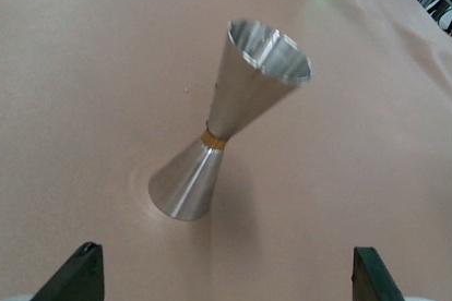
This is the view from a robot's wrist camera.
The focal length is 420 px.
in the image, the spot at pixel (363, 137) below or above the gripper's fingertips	above
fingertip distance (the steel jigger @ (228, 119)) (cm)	7.7
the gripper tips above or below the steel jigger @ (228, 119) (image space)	below
